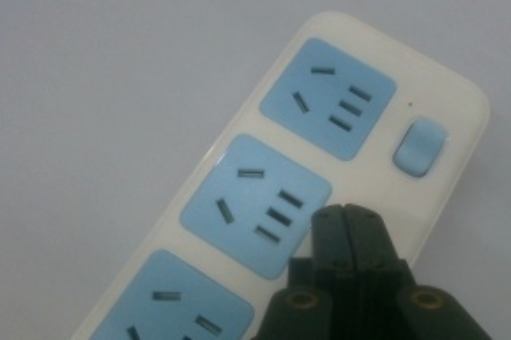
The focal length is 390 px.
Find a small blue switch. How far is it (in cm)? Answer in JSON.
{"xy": [425, 137], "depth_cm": 12.3}
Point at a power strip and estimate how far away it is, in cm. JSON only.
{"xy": [354, 130], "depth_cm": 12.4}
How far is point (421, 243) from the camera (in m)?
0.12
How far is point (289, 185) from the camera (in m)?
0.12
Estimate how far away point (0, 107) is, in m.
0.15
